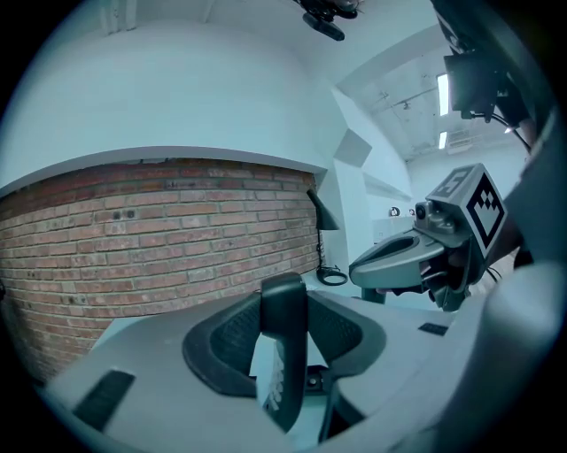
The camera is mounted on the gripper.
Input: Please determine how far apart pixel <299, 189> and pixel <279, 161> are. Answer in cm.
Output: About 25.8 cm
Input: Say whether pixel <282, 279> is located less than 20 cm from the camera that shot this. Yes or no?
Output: Yes
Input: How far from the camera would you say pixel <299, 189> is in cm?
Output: About 86.8 cm
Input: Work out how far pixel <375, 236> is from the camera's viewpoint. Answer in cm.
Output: About 123.3 cm
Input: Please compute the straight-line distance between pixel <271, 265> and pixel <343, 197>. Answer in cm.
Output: About 61.0 cm
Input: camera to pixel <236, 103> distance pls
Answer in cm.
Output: About 52.2 cm
